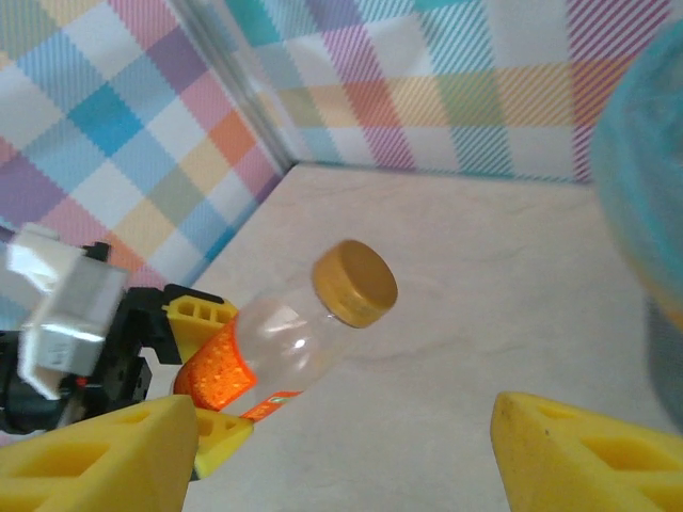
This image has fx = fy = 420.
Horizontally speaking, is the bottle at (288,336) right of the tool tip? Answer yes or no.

No.

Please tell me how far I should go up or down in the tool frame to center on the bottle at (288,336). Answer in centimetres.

Down: 5.1 cm.

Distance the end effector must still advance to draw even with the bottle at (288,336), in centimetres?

9.7 cm.

